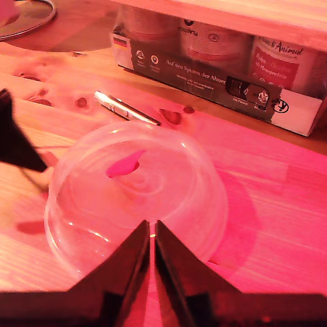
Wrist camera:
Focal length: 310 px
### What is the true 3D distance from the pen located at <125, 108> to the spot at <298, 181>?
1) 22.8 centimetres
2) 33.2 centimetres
1

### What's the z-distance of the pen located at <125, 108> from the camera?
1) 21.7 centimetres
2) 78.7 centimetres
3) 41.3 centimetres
3

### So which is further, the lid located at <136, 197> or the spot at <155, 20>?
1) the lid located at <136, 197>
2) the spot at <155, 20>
2

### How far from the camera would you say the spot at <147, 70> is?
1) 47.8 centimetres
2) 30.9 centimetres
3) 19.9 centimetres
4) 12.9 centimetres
1

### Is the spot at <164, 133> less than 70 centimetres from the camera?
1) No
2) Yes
2

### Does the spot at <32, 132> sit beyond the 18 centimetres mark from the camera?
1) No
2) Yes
2

